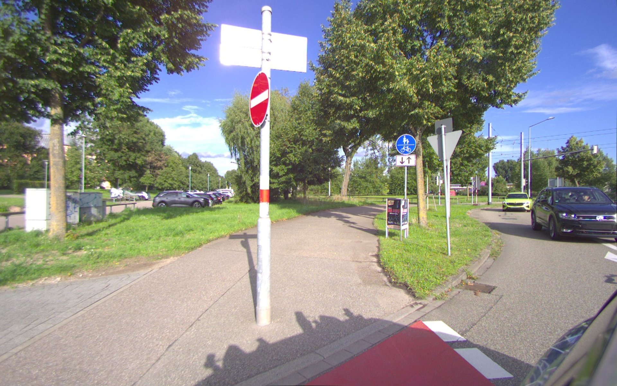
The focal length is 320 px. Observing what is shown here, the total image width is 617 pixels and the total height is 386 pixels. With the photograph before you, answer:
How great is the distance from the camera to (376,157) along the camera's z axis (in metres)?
35.6

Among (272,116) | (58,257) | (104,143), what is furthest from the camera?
(104,143)

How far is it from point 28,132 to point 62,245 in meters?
67.8

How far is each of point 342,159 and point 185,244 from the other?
702 inches

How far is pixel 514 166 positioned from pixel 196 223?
60544mm

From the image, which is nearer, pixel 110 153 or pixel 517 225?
pixel 517 225

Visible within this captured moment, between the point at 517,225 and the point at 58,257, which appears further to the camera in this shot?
the point at 517,225

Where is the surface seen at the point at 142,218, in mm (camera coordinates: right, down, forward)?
(-6696, 1177, 13191)

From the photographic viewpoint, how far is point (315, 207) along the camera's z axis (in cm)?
2012

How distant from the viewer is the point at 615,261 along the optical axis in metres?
6.77

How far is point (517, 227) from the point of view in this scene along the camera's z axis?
12904 mm

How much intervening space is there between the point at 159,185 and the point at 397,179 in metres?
53.7

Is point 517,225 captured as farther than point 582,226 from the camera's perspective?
Yes

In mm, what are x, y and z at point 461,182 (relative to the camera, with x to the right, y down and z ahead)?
(24718, -985, 50017)

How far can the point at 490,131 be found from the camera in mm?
34051

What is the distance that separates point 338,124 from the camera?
10.7m

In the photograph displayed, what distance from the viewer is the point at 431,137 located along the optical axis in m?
7.66

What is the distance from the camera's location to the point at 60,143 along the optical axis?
8.08 m

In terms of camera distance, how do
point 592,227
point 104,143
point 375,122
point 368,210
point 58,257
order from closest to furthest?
point 58,257
point 592,227
point 375,122
point 368,210
point 104,143

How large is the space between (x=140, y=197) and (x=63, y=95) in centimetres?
4278

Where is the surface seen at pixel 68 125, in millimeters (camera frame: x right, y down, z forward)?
(-6736, -1758, 9100)

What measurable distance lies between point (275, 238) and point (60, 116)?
20.8 feet

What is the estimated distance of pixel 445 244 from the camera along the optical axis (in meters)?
8.12
